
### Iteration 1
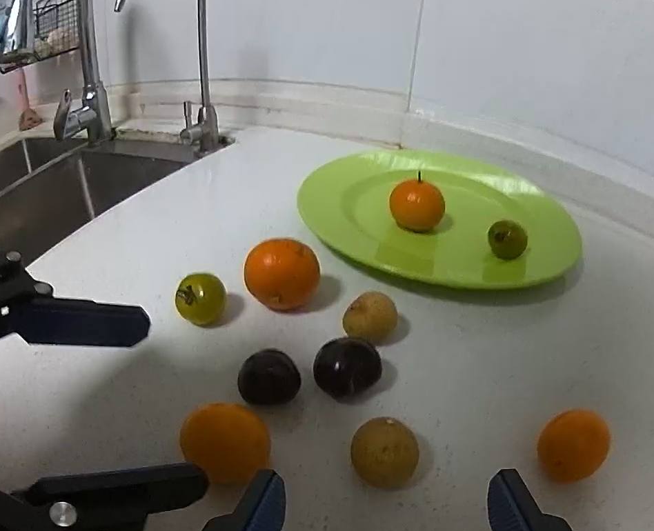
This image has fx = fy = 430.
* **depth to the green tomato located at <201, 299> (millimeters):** 220
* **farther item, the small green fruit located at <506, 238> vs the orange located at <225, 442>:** small green fruit
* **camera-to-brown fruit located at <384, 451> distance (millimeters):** 142
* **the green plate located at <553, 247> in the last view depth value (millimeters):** 279

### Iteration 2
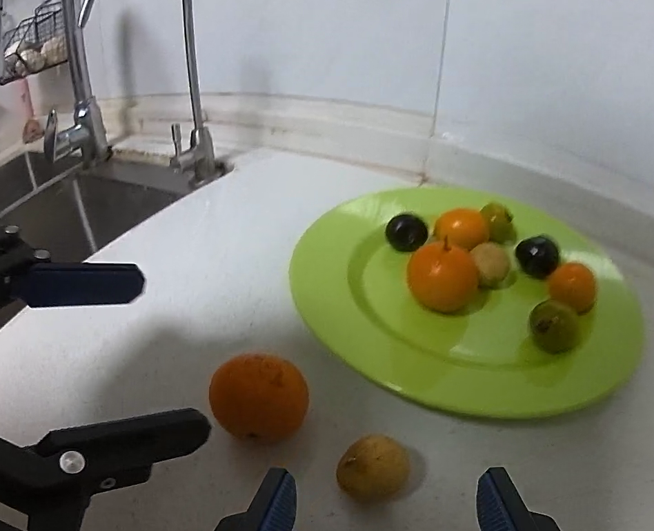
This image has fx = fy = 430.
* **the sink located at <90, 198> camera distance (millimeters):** 463

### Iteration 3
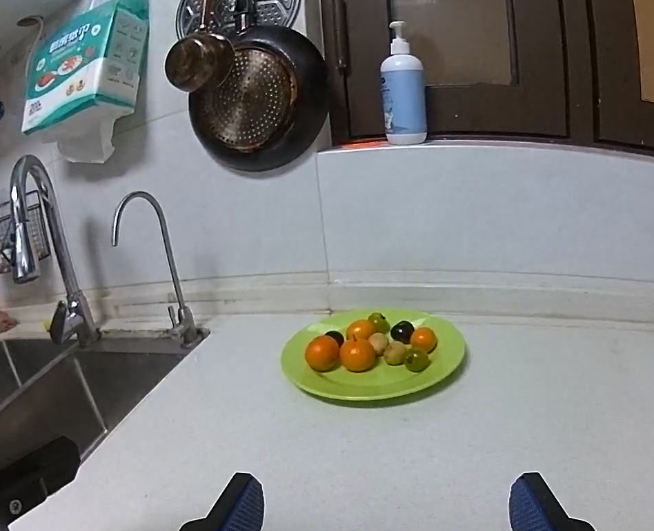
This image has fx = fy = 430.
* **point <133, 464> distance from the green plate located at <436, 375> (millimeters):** 333
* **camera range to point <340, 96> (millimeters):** 637
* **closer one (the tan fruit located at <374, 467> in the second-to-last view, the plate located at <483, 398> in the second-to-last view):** tan fruit
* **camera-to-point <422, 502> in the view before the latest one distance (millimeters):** 146
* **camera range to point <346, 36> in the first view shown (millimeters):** 448
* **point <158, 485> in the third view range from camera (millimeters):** 333
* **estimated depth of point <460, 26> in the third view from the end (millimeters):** 377
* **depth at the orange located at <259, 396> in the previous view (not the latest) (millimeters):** 154
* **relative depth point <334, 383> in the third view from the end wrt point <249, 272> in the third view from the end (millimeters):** -49
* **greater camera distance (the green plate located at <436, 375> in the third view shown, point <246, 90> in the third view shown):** point <246, 90> in the third view shown
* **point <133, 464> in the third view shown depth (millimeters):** 367
